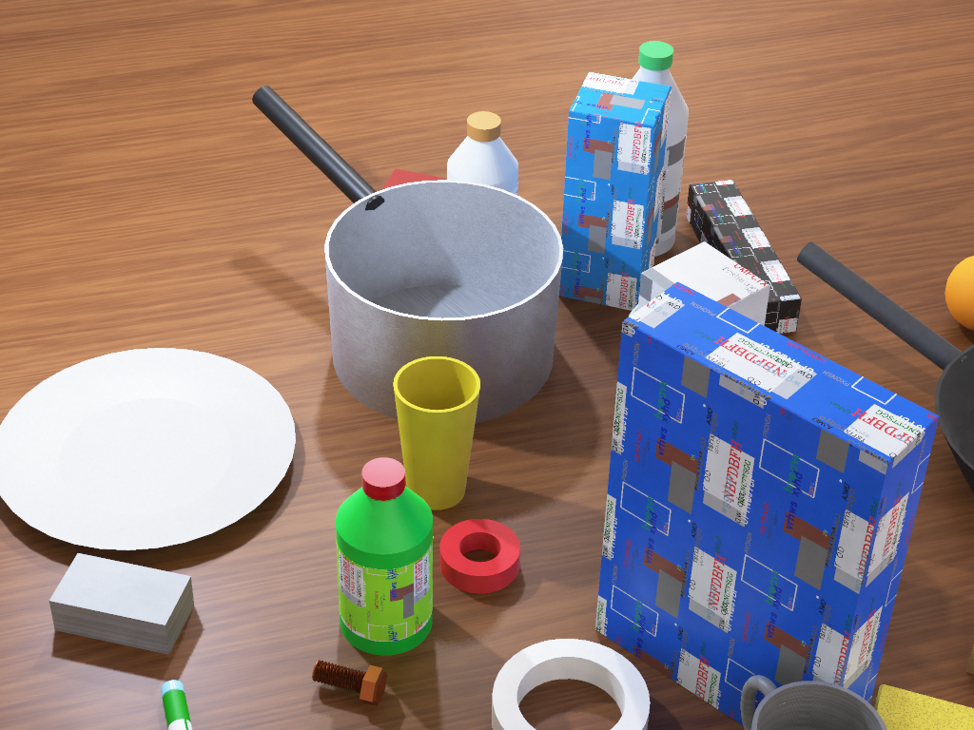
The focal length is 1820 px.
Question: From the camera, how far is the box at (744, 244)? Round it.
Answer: It's about 1.7 m away.

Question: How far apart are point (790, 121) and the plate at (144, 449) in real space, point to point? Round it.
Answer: Approximately 0.8 m.

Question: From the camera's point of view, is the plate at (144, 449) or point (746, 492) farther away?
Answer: The plate at (144, 449) is deeper.

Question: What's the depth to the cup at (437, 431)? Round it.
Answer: The depth is 1.4 m.

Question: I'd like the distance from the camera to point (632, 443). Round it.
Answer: About 1.2 m from the camera.

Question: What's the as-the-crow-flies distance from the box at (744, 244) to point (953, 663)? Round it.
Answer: Somewhere around 0.5 m.

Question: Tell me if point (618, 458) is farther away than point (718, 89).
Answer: no

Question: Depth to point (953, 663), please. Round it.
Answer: Around 1.3 m.

